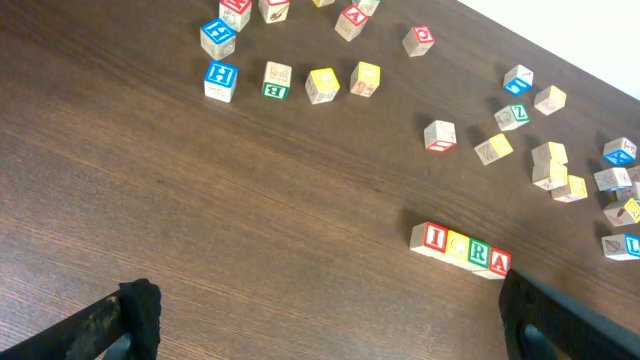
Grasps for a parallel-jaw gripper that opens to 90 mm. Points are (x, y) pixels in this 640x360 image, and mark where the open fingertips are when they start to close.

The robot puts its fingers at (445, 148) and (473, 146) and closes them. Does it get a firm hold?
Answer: No

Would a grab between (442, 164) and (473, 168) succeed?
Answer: No

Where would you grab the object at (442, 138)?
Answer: [[415, 147], [459, 150]]

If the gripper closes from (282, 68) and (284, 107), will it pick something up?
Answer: Yes

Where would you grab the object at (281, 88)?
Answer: [[253, 81], [295, 90]]

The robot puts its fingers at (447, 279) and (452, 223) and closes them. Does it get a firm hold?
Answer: Yes

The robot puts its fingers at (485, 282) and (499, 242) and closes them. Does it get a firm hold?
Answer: No

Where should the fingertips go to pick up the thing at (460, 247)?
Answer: [[454, 277], [456, 229]]

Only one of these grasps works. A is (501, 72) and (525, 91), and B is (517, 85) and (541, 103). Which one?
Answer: A

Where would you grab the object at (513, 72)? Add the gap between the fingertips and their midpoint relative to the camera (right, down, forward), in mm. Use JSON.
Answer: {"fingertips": [[494, 72], [531, 95]], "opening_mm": 78, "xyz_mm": [325, -163, 543]}

